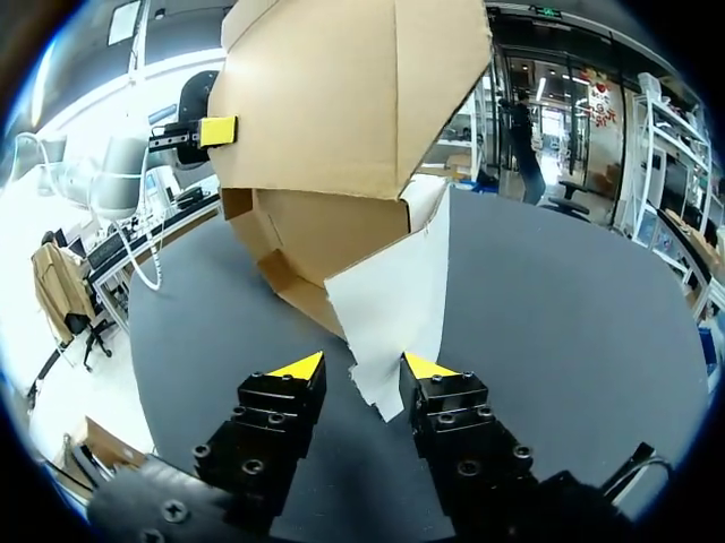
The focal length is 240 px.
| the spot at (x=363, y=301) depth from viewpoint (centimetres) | 8 |
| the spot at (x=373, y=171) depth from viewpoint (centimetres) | 9 |
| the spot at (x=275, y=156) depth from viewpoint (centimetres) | 12 |
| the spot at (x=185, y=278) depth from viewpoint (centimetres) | 34 |
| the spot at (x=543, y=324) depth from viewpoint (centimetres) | 18 |
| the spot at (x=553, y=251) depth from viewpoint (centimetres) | 27 |
